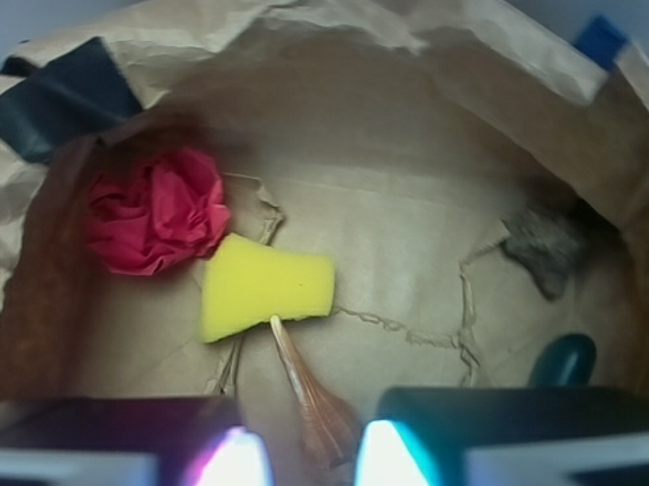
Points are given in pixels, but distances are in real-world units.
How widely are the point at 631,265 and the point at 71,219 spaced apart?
10.30 inches

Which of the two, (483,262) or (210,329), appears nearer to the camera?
(210,329)

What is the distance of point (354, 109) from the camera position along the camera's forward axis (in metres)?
0.204

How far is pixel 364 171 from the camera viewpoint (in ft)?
0.725

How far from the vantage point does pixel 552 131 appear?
0.514 ft

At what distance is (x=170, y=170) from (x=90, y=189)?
0.154 ft

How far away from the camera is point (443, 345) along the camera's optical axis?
0.205m

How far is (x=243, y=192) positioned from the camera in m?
0.212

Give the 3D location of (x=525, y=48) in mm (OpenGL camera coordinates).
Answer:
(57, 55, -125)

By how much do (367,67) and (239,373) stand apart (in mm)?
146

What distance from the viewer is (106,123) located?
0.123 metres

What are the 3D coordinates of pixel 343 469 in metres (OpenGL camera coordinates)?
(0.009, -0.105, -0.195)

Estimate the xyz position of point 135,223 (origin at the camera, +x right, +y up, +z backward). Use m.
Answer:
(-0.075, 0.008, -0.170)

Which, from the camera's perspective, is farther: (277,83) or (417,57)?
(277,83)

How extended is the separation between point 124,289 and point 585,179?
0.670 ft

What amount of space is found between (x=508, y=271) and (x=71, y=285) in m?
0.216

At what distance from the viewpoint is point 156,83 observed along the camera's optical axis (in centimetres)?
12.9

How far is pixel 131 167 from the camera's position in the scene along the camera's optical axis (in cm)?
19.2

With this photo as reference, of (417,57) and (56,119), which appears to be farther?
(417,57)

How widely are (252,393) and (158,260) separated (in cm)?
7.6

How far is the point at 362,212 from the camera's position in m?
0.218

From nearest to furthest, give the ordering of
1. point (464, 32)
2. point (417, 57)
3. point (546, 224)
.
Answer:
point (464, 32) → point (417, 57) → point (546, 224)

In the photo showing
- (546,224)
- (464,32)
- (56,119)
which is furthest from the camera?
(546,224)
